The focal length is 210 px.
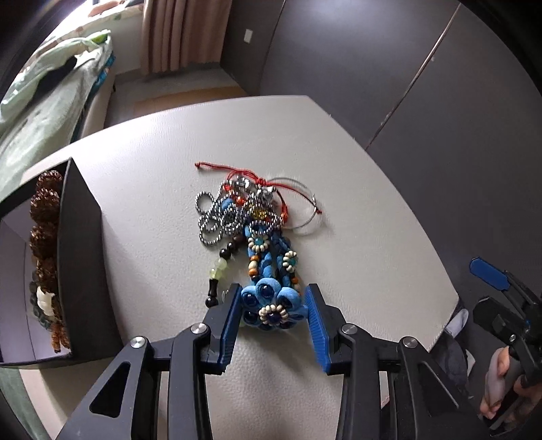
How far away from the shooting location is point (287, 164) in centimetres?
18.8

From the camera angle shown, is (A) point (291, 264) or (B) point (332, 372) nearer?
(B) point (332, 372)

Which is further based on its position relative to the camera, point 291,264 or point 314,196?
point 314,196

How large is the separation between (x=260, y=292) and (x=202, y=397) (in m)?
0.06

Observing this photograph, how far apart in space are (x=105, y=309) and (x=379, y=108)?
2.276ft

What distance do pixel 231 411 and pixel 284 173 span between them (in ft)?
0.62

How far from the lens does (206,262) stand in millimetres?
131

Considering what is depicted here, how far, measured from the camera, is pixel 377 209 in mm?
190

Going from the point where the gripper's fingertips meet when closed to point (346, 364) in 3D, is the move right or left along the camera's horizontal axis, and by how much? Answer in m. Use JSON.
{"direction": "right", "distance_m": 0.027}

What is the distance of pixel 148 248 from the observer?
12.4 centimetres

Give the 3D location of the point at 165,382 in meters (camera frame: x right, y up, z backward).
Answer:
(-0.065, -0.088, -0.090)

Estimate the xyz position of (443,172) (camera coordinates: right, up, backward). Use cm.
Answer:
(43.3, 16.1, -37.8)

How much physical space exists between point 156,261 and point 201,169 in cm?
8.6

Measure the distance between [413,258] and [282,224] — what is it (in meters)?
0.14

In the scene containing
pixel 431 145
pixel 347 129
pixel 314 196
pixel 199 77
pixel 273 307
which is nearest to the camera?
pixel 273 307

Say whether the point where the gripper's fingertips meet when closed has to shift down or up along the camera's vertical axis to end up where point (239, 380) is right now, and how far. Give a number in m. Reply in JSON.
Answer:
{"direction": "down", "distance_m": 0.051}

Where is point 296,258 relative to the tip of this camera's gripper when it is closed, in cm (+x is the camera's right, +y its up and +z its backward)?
(1.5, 2.0, -0.4)

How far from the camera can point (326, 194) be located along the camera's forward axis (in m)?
0.18

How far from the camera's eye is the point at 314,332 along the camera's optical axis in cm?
8.7

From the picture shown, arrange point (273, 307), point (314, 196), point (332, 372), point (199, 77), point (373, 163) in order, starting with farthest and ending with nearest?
point (199, 77)
point (373, 163)
point (314, 196)
point (273, 307)
point (332, 372)

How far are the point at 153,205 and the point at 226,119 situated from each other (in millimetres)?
128

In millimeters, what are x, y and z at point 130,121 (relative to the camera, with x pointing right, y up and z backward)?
(-163, 131, -171)

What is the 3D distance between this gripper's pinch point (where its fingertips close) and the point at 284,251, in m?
0.03

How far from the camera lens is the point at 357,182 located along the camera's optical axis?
0.20 metres

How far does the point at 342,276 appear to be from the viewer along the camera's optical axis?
14.9 cm

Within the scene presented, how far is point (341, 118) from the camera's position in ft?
1.97

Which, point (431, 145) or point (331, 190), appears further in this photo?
point (431, 145)
